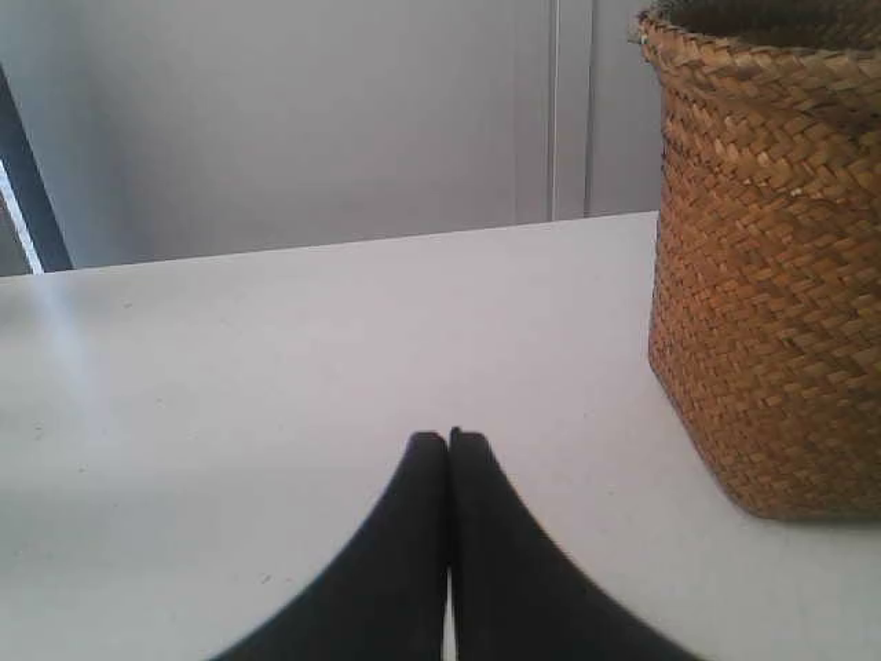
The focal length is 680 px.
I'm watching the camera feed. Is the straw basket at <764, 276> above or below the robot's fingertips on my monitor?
The straw basket at <764, 276> appears above the robot's fingertips in the image.
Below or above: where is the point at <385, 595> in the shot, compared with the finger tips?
In the shot, the point at <385, 595> is below the finger tips.
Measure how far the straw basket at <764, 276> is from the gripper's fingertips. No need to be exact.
About 9in straight-line.
